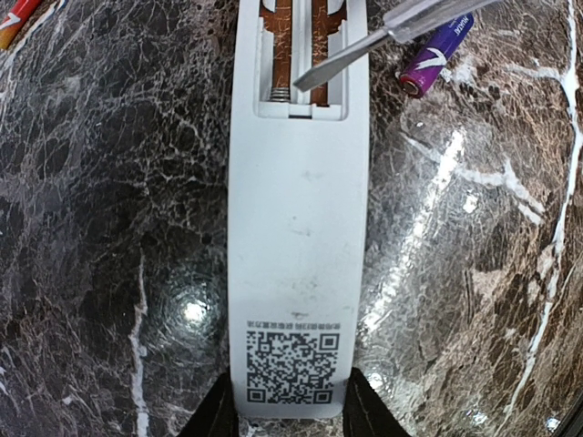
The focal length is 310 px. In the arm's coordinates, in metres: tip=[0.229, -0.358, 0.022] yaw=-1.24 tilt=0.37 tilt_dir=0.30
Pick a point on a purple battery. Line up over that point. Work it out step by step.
Purple battery: pixel (417, 77)
Going straight down, the gripper lands at: (291, 385)
Gap right in the image: about 0.041 m
Gap up in the image: about 0.098 m
Image right, in the arm's axes = (cos(yaw), sin(yaw)) = (cos(-1.24), sin(-1.24)) = (0.325, -0.946)
Image up, in the arm's axes = (-sin(yaw), cos(yaw)) = (0.946, 0.325)
Move = gap right * image right + gap up * image up = 0.041 * (0.325, -0.946) + 0.098 * (0.946, 0.325) = (0.106, -0.007) m
New position = tip + move = (0.229, -0.358) + (0.106, -0.007) = (0.335, -0.365) m
Length of the move = sqrt(0.106^2 + (-0.007)^2) = 0.106 m
Lined up before the move (within 0.02 m)? 0.106 >= 0.02, so no
